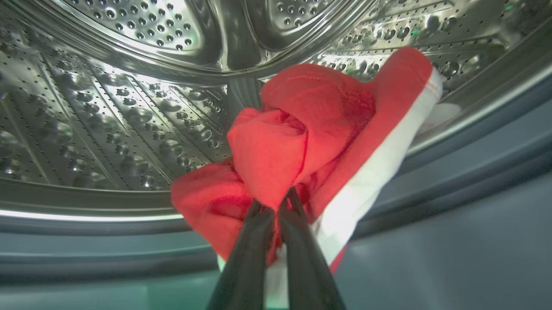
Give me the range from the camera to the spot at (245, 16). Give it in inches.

The depth is 11.5 in.

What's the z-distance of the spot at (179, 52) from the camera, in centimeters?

The camera is 31.8 cm from the spot at (179, 52).

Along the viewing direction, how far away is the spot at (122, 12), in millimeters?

I'd estimate 267 mm.

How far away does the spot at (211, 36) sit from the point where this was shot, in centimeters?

Depth: 30.9 cm.

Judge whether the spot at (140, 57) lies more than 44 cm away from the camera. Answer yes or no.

No

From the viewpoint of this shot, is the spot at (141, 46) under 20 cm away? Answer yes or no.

No

